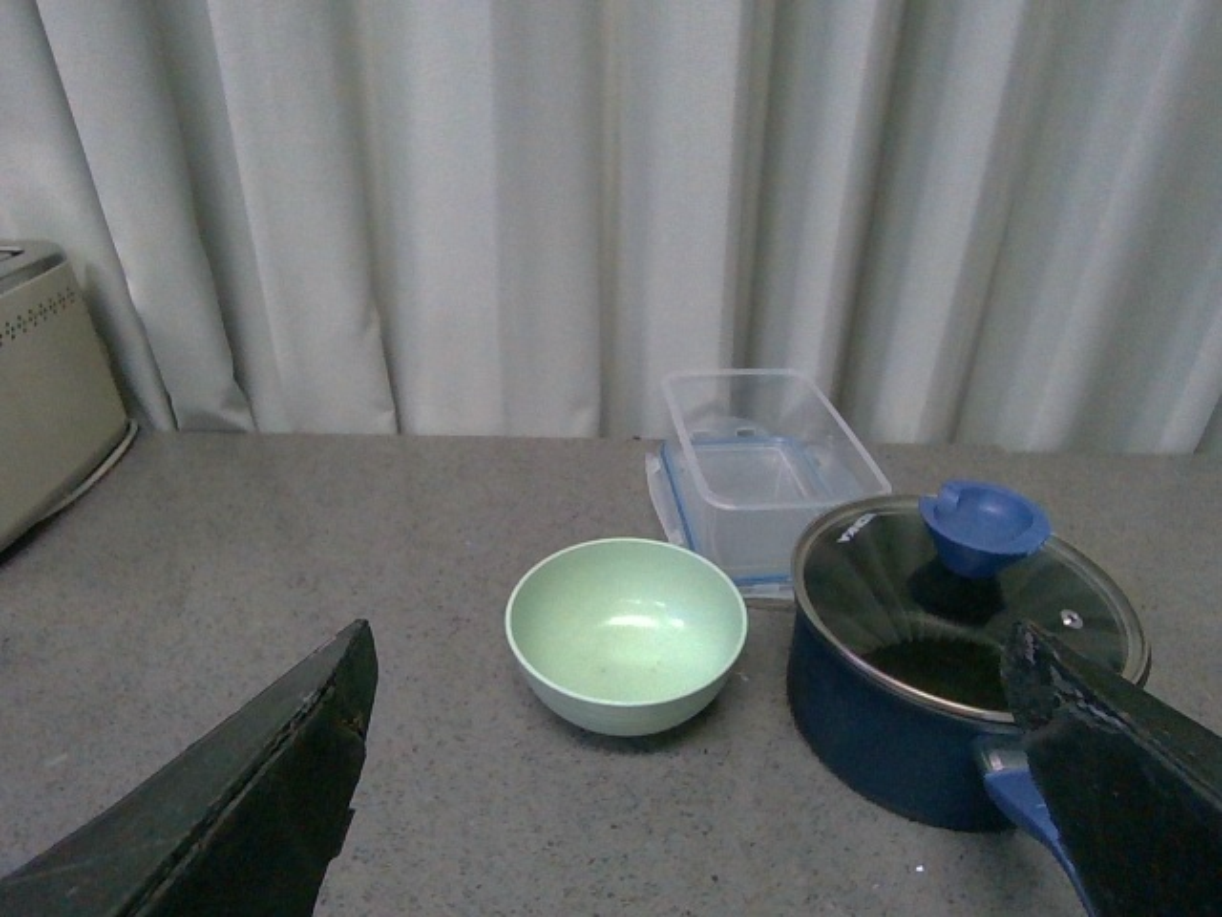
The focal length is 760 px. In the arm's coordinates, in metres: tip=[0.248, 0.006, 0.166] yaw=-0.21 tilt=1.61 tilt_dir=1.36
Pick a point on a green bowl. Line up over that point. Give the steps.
Green bowl: at (625, 633)
Where the gripper would land: below the picture
Offset right in the picture: about -0.004 m
Offset up in the picture: about 0.294 m
Picture right, in the arm's axes = (cos(yaw), sin(yaw)) = (cos(-0.21), sin(-0.21)) = (0.978, -0.208)
Picture up, in the arm's axes = (-sin(yaw), cos(yaw)) = (0.208, 0.978)
Move = offset right * picture right + offset up * picture up = -0.004 * (0.978, -0.208) + 0.294 * (0.208, 0.978) = (0.057, 0.288) m
Target = tip + move = (0.248, 0.006) + (0.057, 0.288) = (0.305, 0.294) m
Distance to move = sqrt(0.057^2 + 0.288^2) = 0.294 m
Lined up before moving (within 0.02 m)? 0.294 >= 0.02, so no
